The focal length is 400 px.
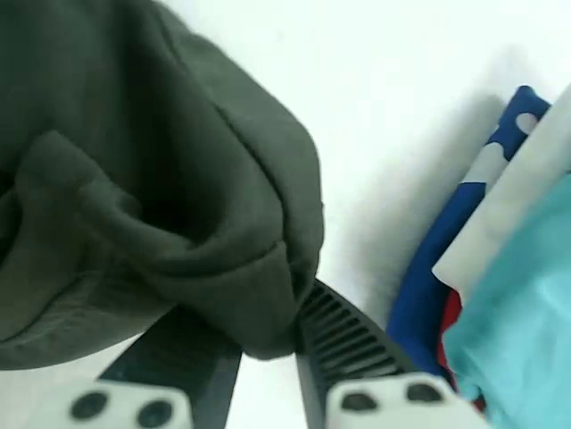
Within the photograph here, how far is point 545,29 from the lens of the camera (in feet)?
0.681

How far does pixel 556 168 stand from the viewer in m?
0.156

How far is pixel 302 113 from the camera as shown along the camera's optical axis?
0.186 m

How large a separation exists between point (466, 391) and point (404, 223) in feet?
0.283

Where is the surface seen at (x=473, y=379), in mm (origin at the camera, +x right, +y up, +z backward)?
(54, -50, -122)

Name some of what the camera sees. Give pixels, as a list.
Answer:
- black shirt [135,179]

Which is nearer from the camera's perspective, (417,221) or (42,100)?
(42,100)

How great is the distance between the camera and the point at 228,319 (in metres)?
0.107

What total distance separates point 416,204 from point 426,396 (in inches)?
5.21

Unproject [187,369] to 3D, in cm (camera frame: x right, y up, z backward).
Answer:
(-2.3, -3.3, -8.6)

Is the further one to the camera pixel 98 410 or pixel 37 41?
pixel 37 41

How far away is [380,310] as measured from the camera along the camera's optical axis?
0.635 ft

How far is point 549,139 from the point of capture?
0.164 metres

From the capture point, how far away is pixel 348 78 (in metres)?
0.190

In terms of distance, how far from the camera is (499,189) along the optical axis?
0.547 ft

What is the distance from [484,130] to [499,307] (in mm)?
107

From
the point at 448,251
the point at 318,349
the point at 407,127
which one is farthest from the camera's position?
the point at 407,127
